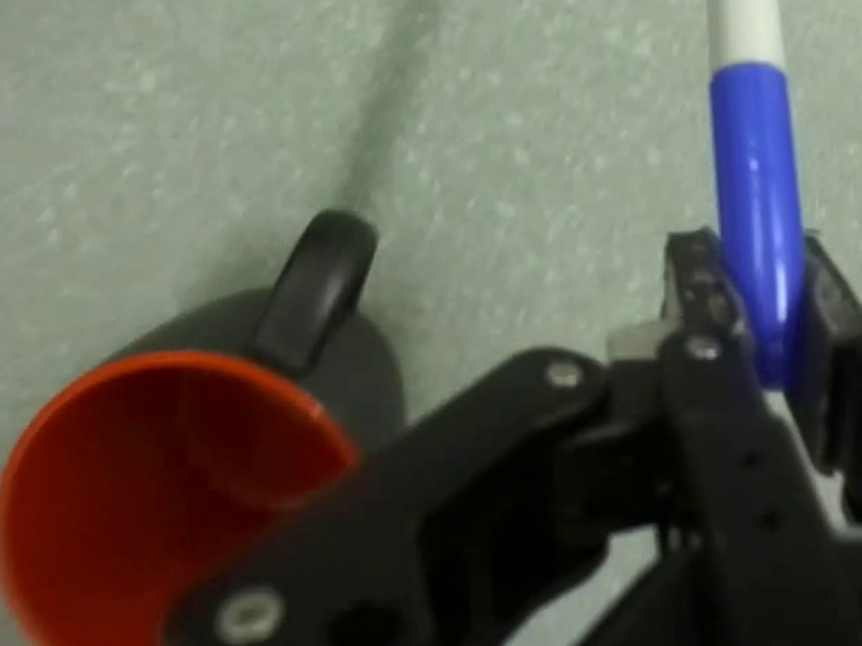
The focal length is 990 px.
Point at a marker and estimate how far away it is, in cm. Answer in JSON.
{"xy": [750, 85], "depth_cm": 15.8}
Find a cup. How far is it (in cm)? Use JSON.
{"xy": [233, 411], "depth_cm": 29.2}
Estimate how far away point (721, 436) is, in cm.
10.1
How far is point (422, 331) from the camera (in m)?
0.31
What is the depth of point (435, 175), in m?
0.30
